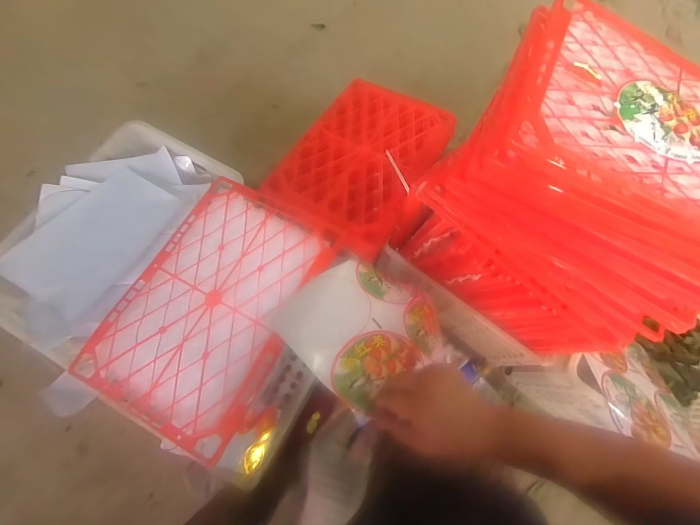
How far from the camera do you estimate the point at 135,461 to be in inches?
35.59

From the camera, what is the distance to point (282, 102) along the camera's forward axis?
135.1 cm

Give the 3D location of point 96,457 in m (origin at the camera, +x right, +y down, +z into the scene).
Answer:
(-0.709, 0.547, 0.919)

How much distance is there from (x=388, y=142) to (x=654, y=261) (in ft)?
1.77

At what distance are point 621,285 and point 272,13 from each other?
1959 millimetres

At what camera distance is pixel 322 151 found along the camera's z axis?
76.2 cm

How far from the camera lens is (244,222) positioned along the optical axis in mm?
602

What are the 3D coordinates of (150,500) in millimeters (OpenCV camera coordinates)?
(-537, 639, 883)

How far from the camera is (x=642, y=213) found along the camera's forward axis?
16.20 inches

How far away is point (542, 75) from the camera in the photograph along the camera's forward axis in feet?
1.44

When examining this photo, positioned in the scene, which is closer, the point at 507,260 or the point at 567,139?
the point at 567,139

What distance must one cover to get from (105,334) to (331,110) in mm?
669

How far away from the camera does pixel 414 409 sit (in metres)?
0.33

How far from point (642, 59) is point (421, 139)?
395 mm

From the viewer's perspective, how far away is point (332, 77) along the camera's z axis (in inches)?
51.59

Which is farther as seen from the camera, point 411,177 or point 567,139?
point 411,177

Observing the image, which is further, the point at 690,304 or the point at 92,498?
the point at 92,498

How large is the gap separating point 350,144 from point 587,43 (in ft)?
1.51

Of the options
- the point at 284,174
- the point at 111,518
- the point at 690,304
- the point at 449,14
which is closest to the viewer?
the point at 690,304

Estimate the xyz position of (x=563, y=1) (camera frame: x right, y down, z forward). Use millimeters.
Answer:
(314, -385, 473)

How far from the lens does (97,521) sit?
0.86 m

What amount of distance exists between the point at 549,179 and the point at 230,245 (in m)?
0.51

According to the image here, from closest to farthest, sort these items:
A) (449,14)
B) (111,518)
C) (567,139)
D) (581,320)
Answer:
(567,139) < (581,320) < (111,518) < (449,14)
